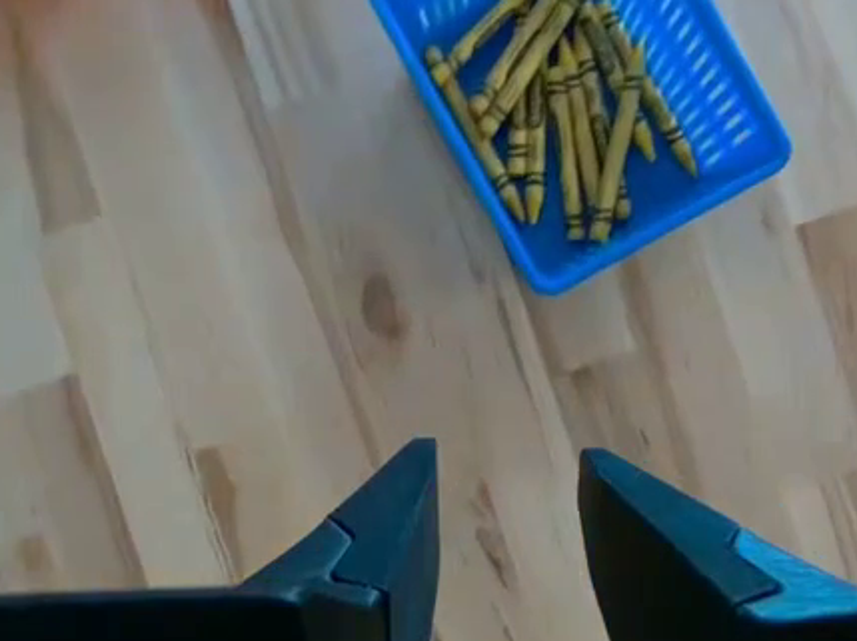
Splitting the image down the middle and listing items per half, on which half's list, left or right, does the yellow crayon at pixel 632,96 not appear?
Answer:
left
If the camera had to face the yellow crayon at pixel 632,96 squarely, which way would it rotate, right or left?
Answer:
right
